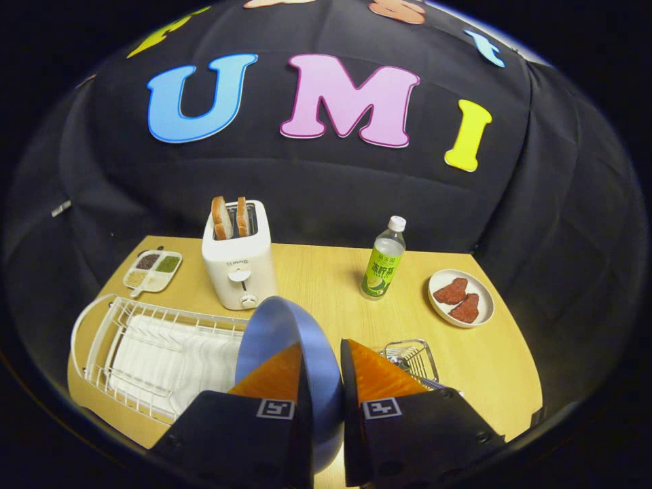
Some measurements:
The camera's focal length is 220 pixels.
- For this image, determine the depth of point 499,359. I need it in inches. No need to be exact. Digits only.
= 12
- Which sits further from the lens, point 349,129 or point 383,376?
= point 349,129
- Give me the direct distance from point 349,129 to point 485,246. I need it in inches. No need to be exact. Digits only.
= 34
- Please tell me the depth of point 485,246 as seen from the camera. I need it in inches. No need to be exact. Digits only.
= 33
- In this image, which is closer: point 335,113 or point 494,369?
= point 494,369
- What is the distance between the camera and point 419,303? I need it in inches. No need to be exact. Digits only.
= 18
